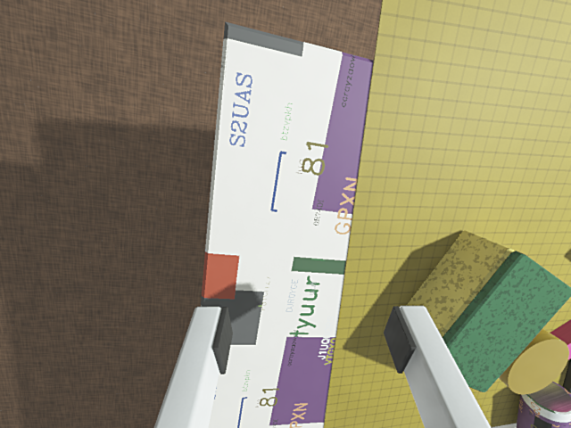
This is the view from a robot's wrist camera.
<question>How far away does the cylinder at pixel (536, 365) sit from the point where this was shot?
A: 17cm B: 6cm C: 10cm D: 4cm</question>
<answer>A</answer>
<question>Please tell me the depth of the sponge at pixel (488, 305) as seen from the camera.
A: 31cm B: 149cm C: 14cm D: 68cm</question>
<answer>C</answer>
<question>I want to know how far pixel (477, 89) is from the camera.
A: 10cm B: 15cm C: 7cm D: 4cm</question>
<answer>B</answer>
